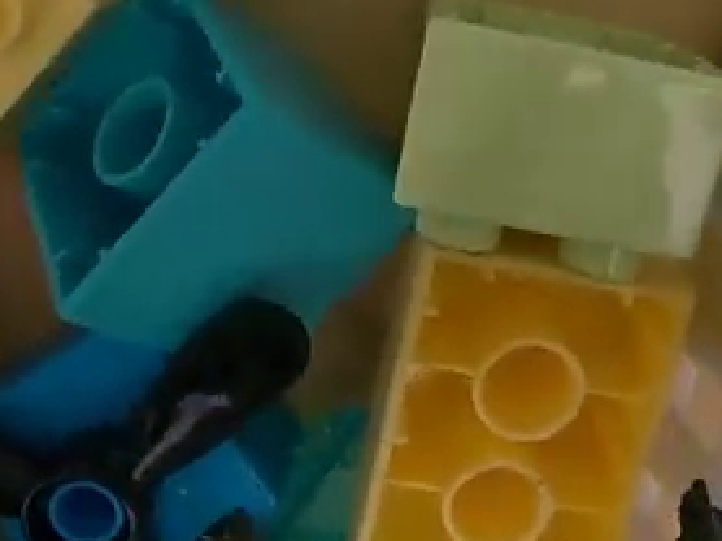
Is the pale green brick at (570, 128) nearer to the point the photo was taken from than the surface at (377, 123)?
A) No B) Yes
B) Yes
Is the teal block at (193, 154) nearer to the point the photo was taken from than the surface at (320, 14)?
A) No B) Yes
B) Yes
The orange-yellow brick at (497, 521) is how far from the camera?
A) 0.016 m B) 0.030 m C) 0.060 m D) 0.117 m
D) 0.117 m
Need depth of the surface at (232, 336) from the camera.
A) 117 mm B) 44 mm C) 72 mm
A) 117 mm
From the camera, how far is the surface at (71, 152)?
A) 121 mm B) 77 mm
A) 121 mm
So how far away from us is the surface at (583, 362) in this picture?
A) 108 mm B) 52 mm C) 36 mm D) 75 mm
A) 108 mm
